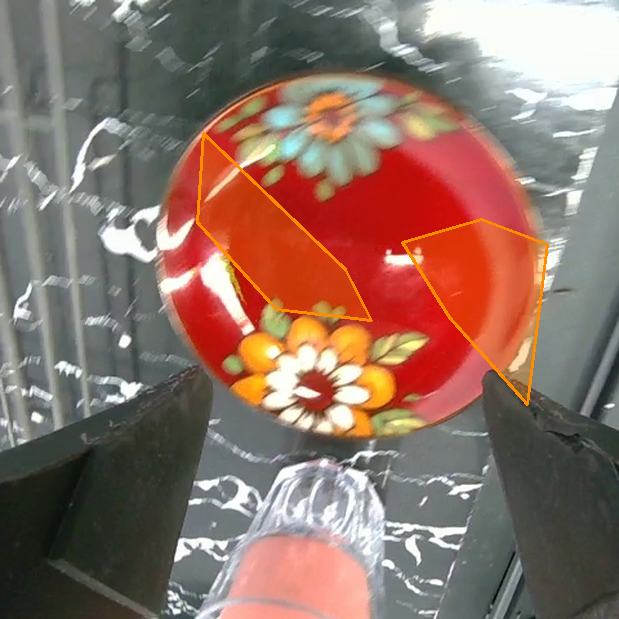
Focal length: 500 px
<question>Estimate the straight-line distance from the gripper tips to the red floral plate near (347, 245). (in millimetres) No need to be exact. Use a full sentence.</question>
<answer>From the fingertips, the distance to the red floral plate near (347, 245) comes to 79mm.</answer>
